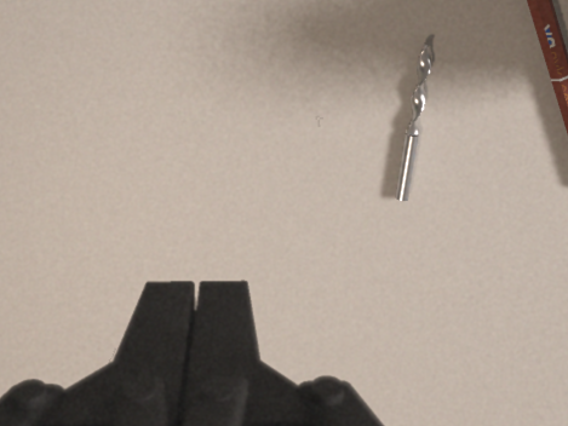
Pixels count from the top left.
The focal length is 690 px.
Of the two, the pencil at (554,49) and the point at (302,337), which one is farther back?

point at (302,337)

In terms of distance to the camera, which is greater: the point at (258,18) or the point at (471,294)?

point at (471,294)

Depth reading at the point at (349,202) (cm)? Just the number.

25.0

Could you work out the distance between the point at (96,68) and the pencil at (554,49) (cm)? Just the number.

14.9

Where along the depth axis is the point at (411,79), counting from the camera (cm)? Just the number.

23.1

Between the point at (498,384) and the point at (349,202), how far is it (cm)? Just the number.

10.5

Which would the camera see as farther away: the point at (498,384) or the point at (96,68)?

point at (498,384)

